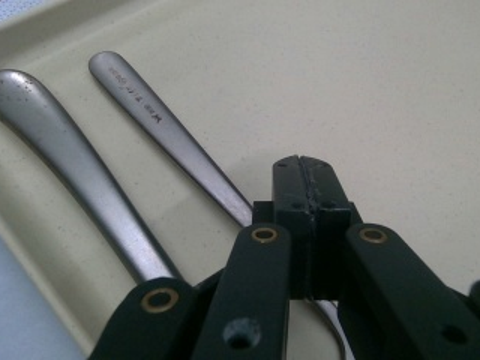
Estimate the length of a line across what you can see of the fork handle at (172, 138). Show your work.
Actual size ~ 1.0 cm
Endpoints: (163, 147), (184, 128)
Apparent size = sqrt((184 - 163)**2 + (147 - 128)**2) = 28 px
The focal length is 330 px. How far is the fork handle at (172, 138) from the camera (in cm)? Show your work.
Depth = focal length * actual size / apparent size = 330 * 1.0 / 28 = 11.8 cm
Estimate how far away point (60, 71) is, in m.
0.12
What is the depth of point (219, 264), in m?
0.10
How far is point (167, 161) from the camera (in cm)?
11.4
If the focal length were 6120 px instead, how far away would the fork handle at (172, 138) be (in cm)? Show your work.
Depth = focal length * actual size / apparent size = 6120 * 1.0 / 28 = 218.6 cm
